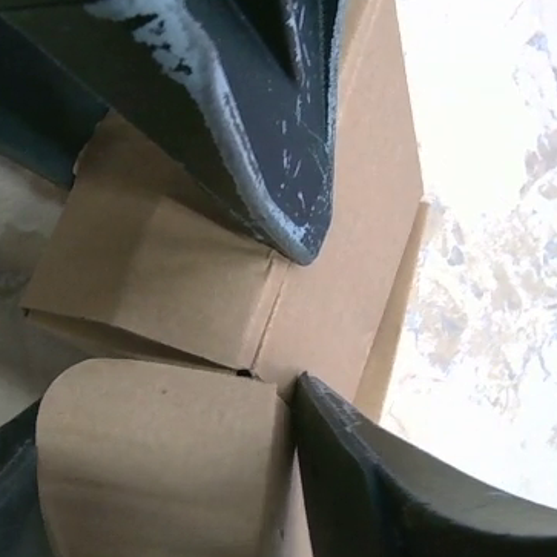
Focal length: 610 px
Q1. How far left/right must the TCP travel to sit in line with the box located at x=171, y=488?
A1. 0.3 cm to the left

Q2. What's the distance from my viewpoint to the box located at x=171, y=488?
A. 5.6 cm B. 2.9 cm C. 11.0 cm D. 21.5 cm
A2. C. 11.0 cm

